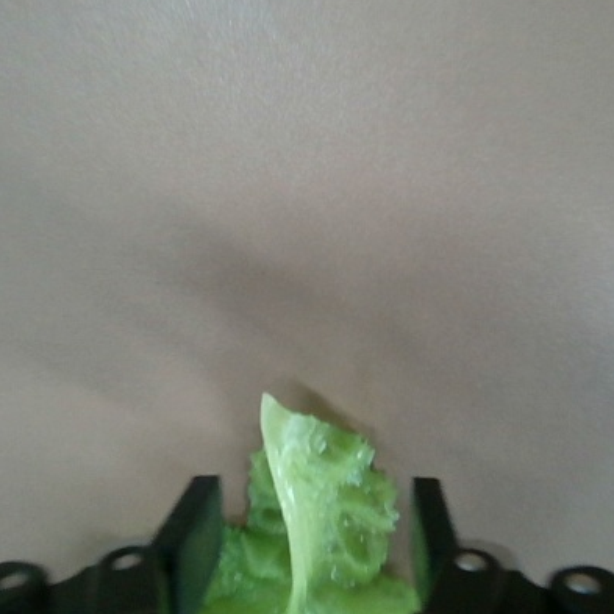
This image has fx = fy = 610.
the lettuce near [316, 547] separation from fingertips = 4.2 cm
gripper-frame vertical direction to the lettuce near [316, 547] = down
